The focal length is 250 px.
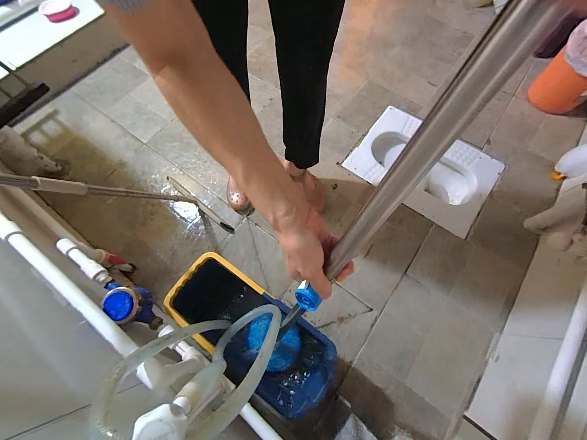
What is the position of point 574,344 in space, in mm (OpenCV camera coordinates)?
(601, 267, 534)

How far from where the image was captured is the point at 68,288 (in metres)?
0.46

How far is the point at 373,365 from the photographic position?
0.76 m

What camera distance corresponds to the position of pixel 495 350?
29.50 inches

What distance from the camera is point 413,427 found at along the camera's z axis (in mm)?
693

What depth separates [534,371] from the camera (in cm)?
57.8

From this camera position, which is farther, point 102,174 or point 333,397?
point 102,174

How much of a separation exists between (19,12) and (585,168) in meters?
2.33

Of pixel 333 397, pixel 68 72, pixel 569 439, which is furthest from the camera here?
pixel 68 72

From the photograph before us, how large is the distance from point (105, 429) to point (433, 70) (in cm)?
171.2

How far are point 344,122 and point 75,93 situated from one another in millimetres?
1294

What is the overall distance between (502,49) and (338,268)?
235 millimetres

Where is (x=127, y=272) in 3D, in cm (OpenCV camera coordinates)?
(-57.6, 18.2, 86.6)

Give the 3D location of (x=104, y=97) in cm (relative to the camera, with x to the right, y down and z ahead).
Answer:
(-92.6, -60.3, 122.4)

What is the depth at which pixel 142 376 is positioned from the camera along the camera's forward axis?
1.333ft

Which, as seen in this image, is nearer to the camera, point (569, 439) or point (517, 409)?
point (569, 439)

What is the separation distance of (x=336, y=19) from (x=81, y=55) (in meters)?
1.45

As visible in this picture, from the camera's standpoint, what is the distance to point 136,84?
50.69 inches

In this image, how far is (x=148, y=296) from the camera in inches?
24.45

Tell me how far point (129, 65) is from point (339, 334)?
66.48 inches

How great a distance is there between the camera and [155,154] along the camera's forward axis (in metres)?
1.08

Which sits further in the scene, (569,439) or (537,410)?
(537,410)

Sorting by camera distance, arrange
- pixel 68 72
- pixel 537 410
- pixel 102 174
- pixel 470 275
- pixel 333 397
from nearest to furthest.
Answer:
pixel 537 410
pixel 333 397
pixel 470 275
pixel 102 174
pixel 68 72
